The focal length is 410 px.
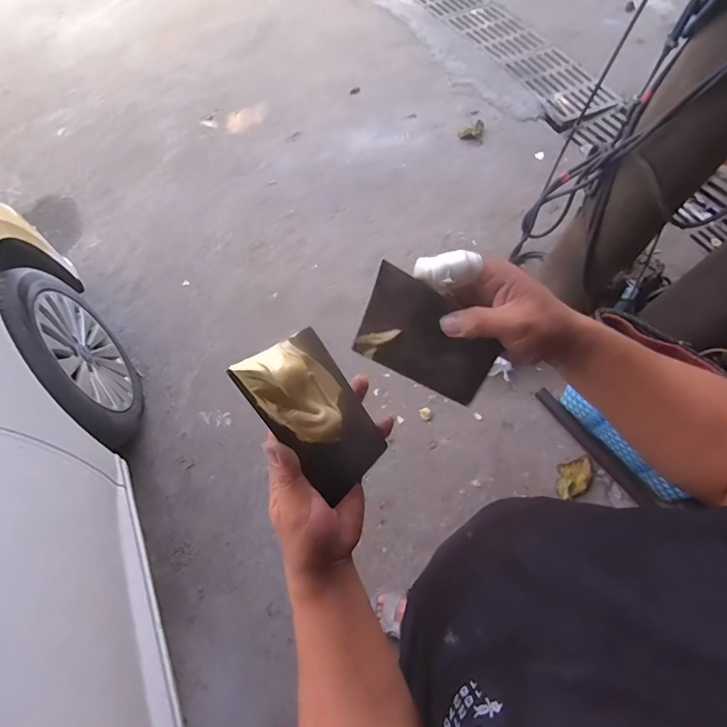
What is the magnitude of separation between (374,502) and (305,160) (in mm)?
1684

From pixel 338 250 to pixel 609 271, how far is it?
1062 millimetres

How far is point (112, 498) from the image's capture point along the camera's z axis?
1083 millimetres

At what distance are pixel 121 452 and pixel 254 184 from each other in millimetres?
1426

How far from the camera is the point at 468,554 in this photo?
377 mm

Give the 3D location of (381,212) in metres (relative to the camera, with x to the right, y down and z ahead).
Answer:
(0.087, -0.736, 2.005)

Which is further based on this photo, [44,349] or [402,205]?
[402,205]

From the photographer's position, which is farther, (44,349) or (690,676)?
(44,349)

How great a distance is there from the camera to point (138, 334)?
1.749 m

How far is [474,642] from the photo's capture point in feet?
0.954

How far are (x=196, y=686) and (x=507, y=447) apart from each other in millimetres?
1190

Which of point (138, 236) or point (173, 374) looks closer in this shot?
point (173, 374)

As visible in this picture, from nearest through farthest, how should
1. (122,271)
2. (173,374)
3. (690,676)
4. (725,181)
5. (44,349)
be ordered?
(690,676), (44,349), (173,374), (122,271), (725,181)

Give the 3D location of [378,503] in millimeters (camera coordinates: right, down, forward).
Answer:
(49, 461, 1357)

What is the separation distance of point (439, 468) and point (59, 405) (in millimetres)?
1103

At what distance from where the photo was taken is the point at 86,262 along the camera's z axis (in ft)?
6.419

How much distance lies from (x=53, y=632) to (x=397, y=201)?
6.392 feet

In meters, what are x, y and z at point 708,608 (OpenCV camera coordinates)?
(0.162, 0.115, 0.194)

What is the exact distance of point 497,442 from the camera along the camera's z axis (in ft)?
4.872

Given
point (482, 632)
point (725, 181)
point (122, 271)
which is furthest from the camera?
point (725, 181)

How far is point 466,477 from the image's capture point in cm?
138.5

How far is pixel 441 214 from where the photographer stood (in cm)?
197.7

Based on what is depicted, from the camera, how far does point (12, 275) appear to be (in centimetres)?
116.8
